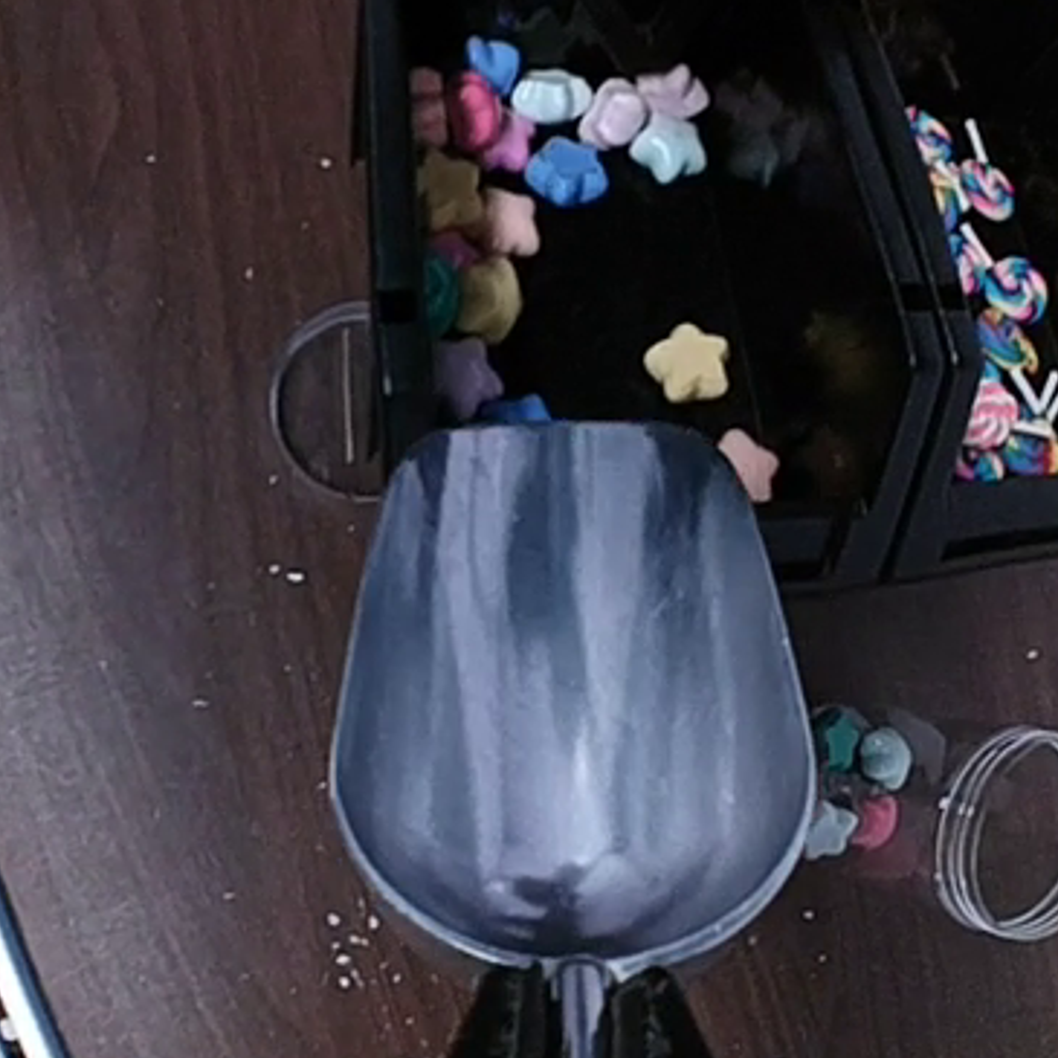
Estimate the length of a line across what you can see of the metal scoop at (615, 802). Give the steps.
Physical size: about 5.6 cm
Edges: (334, 802), (810, 802)
Size in pixels = 810 - 334 = 476 px
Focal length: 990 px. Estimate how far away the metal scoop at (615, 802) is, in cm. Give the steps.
Depth = focal length * physical size / size in pixels = 990 * 5.6 / 476 = 11.6 cm
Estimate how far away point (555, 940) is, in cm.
9.3
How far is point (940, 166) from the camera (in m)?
0.31
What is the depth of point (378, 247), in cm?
18.5
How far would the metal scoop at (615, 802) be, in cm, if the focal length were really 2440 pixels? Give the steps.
Depth = focal length * physical size / size in pixels = 2440 * 5.6 / 476 = 28.7 cm
